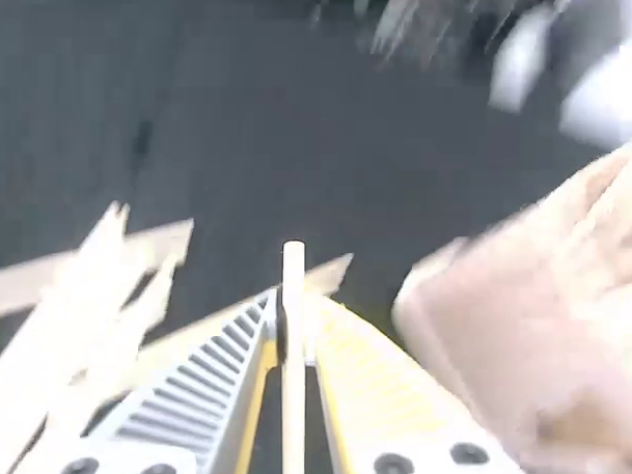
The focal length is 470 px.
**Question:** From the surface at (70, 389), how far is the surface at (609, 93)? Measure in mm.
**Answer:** It's about 1184 millimeters.

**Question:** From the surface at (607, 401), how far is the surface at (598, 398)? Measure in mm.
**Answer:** It's about 5 millimeters.

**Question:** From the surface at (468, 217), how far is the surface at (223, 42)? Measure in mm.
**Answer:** It's about 234 millimeters.

